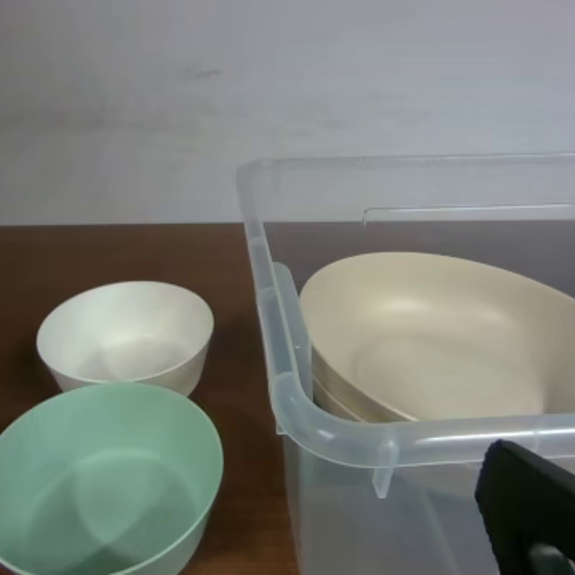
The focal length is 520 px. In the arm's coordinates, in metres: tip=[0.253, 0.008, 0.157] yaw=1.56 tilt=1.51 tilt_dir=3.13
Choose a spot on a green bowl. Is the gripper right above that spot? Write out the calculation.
Green bowl: pixel (103, 465)
Where the gripper would land: below the picture
Gap right in the picture ≈ -0.080 m
Gap up in the picture ≈ 0.147 m
Picture right, in the arm's axes = (cos(yaw), sin(yaw)) = (cos(1.56), sin(1.56)) = (0.011, 1.000)
Picture up, in the arm's axes = (-sin(yaw), cos(yaw)) = (-1.000, 0.011)
Move = gap right · picture right + gap up · picture up = -0.080 · (0.011, 1.000) + 0.147 · (-1.000, 0.011) = (-0.148, -0.078) m
Goal = tip + move = (0.253, 0.008) + (-0.148, -0.078) = (0.105, -0.070) m
Length of the move = √((-0.148)² + (-0.078)²) = 0.167 m
Lined up (within 0.02 m)? 0.167 ≥ 0.02, so no
